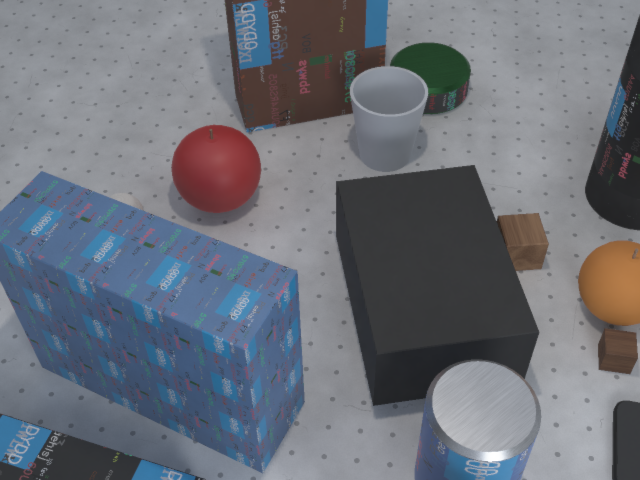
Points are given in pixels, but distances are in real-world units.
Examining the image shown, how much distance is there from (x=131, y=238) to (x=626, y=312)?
0.391 metres

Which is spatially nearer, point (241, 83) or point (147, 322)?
point (147, 322)

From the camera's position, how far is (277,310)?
0.537 m

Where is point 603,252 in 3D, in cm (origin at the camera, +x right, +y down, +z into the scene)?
(23.1, 1.0, 69.2)

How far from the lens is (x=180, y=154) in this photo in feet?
2.510

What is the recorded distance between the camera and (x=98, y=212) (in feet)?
1.906

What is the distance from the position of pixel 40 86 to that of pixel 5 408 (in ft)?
1.322

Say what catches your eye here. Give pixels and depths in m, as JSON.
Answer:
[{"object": "cube", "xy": [524, 240], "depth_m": 0.731}]

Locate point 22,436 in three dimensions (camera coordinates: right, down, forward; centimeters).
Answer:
(-21.7, 14.3, 62.1)

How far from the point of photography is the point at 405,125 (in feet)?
2.578

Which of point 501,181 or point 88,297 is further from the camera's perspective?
point 501,181

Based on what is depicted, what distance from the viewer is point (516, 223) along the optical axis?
0.744 m

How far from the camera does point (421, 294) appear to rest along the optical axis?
647mm

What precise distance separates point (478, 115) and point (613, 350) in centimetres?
31.7

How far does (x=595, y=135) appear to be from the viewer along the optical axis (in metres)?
0.870

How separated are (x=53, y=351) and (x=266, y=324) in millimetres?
220

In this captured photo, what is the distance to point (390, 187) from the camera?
2.367ft

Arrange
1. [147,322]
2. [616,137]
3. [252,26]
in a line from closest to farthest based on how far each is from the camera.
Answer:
[147,322], [616,137], [252,26]
